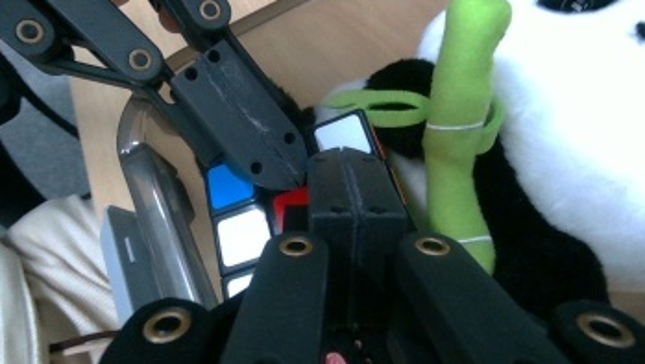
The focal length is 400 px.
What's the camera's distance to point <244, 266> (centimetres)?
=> 9.8 centimetres
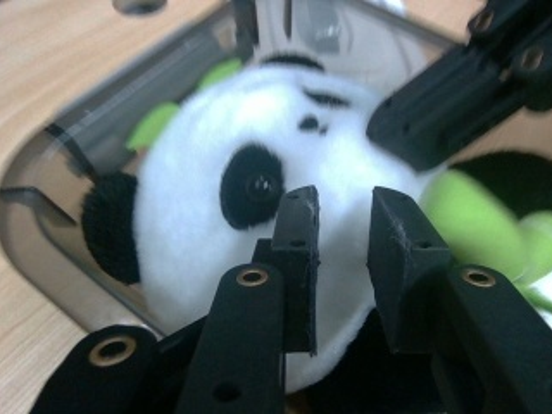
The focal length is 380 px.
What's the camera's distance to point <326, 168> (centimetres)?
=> 10.3 centimetres
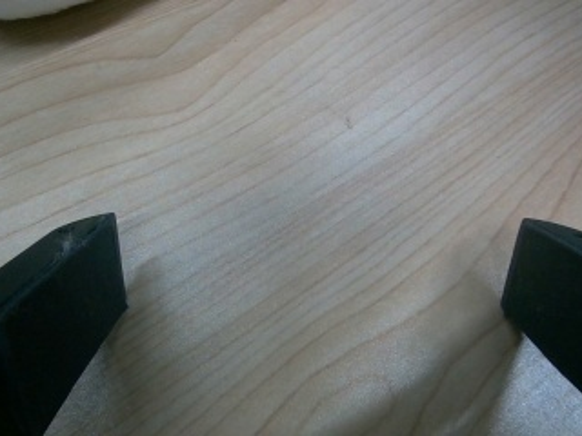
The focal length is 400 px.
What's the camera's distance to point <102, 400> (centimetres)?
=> 8.6 centimetres
